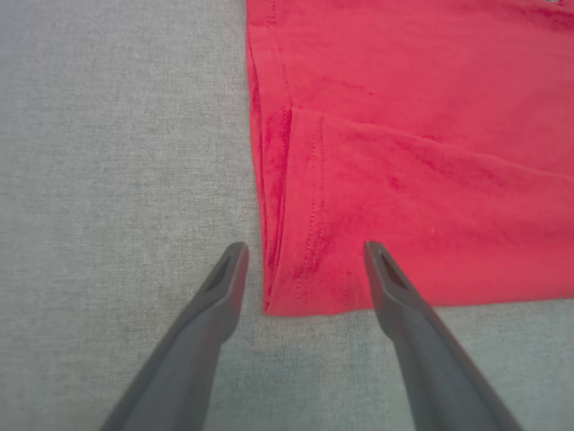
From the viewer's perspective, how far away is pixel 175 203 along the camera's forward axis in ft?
0.44

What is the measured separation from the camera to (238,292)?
9.1cm

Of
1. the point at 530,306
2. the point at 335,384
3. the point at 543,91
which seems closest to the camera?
the point at 335,384

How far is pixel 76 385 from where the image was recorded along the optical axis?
11.0 cm

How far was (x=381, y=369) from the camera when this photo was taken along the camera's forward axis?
0.406 feet

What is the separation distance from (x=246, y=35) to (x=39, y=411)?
0.20 m

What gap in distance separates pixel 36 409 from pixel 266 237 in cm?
10.6

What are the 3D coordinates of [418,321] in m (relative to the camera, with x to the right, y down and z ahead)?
(0.033, 0.026, 0.069)

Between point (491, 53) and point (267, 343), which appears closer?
point (267, 343)

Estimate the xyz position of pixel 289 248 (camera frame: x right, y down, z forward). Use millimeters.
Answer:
(1, 15, 129)

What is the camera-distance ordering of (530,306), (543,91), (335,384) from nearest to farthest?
(335,384)
(530,306)
(543,91)

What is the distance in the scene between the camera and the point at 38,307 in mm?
117

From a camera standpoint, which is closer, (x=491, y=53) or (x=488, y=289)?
(x=488, y=289)

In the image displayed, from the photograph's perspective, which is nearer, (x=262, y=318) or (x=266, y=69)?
(x=262, y=318)

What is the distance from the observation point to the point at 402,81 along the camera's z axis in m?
0.17

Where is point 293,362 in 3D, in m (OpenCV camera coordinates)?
(0.003, 0.062, 0.121)

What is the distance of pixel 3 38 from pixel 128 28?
6.7 cm

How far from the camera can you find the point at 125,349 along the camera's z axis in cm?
11.5

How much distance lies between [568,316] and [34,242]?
261 millimetres

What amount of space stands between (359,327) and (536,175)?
5.14 inches

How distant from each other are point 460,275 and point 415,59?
0.442 feet

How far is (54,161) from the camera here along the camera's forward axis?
137 millimetres

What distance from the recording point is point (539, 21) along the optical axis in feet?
0.67
